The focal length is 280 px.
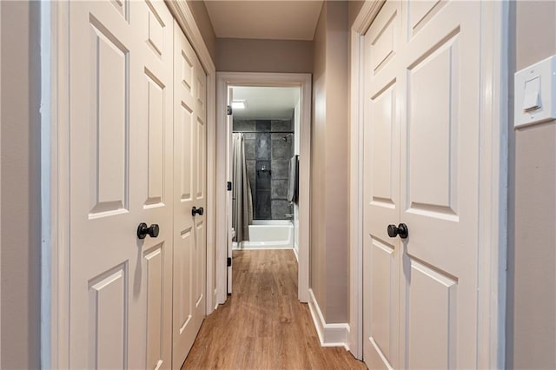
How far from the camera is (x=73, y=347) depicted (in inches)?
26.3

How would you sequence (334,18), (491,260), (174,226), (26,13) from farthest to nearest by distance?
(334,18)
(174,226)
(491,260)
(26,13)

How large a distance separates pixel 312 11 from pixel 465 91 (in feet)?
5.47

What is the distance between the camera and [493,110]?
2.16ft

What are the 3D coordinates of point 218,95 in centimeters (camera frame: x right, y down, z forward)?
(-51, -76, 237)

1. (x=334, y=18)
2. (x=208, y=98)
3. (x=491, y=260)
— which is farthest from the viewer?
(x=208, y=98)

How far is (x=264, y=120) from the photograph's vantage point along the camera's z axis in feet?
18.6

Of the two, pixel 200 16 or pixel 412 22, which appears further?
pixel 200 16

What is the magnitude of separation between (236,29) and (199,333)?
2.37 metres

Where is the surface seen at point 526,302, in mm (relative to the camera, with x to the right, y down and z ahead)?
(524, 248, 579)

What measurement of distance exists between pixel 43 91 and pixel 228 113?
1934 mm

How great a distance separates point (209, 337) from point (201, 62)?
1953 millimetres

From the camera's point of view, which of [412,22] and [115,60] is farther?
[412,22]

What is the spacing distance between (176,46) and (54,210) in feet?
3.89

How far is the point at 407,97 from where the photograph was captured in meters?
1.10

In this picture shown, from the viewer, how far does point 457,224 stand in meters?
0.80

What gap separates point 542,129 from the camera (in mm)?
543

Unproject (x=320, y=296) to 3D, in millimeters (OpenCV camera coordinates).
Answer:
(301, 799, 1970)

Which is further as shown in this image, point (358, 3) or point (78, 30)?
point (358, 3)

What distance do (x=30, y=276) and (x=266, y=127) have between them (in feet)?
17.3

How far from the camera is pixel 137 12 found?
1.01 m

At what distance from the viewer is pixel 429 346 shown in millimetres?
945

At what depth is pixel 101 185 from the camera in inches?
30.9
